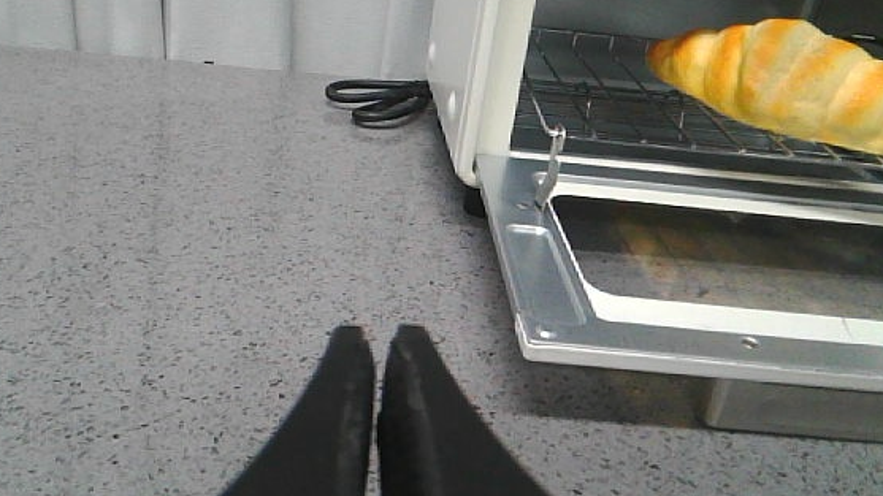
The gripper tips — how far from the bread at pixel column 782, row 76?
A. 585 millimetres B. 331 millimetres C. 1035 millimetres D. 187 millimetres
B

